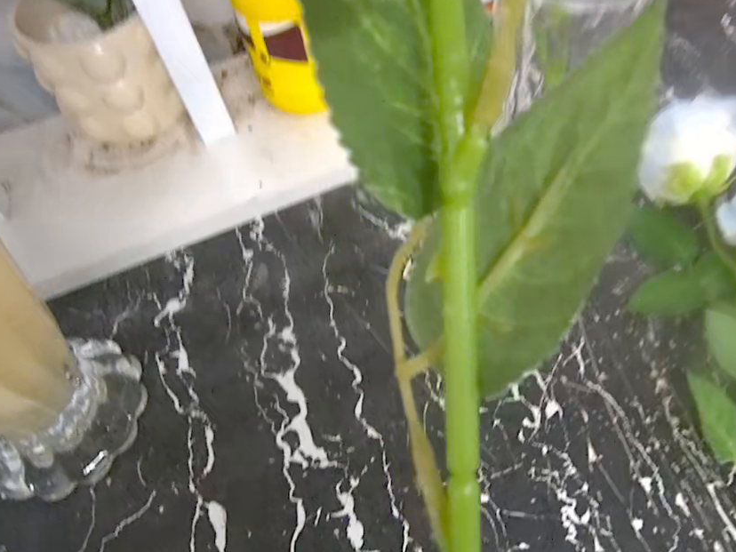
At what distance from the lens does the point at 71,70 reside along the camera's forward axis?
431mm

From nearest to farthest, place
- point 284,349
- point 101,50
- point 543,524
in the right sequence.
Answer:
point 543,524 → point 284,349 → point 101,50

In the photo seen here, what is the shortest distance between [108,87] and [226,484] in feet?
0.843

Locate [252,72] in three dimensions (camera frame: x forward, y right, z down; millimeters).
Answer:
(505, -87, -152)

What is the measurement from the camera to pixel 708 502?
11.57 inches

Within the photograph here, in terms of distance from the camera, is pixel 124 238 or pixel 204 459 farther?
pixel 124 238

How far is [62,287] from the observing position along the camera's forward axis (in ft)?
1.402

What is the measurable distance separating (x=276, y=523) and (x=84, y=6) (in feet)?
1.103

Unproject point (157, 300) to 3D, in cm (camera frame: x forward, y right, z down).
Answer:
(42.0, -13.2, 1.5)

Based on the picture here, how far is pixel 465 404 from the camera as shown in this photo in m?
0.081

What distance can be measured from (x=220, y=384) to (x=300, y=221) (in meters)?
0.120

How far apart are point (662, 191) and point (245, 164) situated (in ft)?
0.972

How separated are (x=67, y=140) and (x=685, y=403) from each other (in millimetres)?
465

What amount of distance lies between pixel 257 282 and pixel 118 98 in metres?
0.149

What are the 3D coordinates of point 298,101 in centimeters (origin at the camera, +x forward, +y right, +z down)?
(46.1, -4.7, -12.0)

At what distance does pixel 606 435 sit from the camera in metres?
0.323

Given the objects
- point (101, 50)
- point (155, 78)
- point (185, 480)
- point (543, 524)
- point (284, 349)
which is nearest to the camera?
point (543, 524)

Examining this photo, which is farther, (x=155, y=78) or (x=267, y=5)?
(x=155, y=78)

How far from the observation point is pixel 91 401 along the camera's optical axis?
0.362 meters

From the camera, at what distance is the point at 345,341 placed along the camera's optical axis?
382mm

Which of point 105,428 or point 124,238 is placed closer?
point 105,428

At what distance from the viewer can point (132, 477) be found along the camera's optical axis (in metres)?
0.359

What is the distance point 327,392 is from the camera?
1.199 ft
